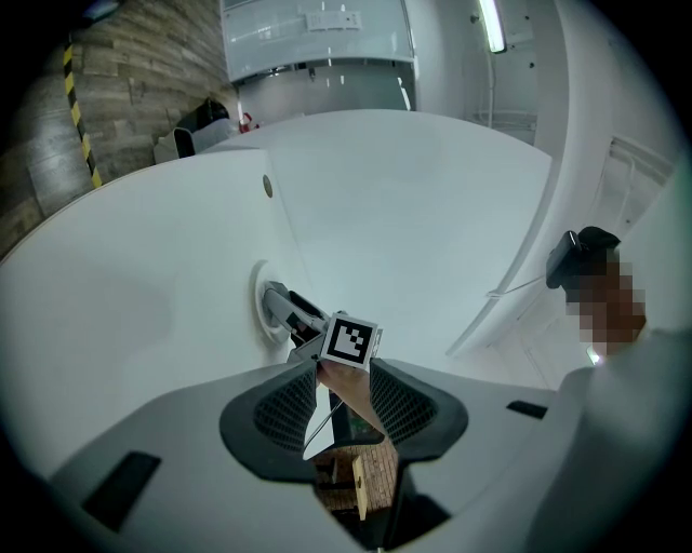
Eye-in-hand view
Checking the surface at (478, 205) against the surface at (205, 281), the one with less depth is the surface at (205, 281).
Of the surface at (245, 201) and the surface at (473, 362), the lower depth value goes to the surface at (245, 201).
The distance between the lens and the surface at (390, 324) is 1104 mm.
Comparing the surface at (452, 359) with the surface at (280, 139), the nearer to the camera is the surface at (280, 139).
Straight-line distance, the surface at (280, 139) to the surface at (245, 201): 258 mm.
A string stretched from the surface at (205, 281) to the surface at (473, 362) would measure 2980 mm.
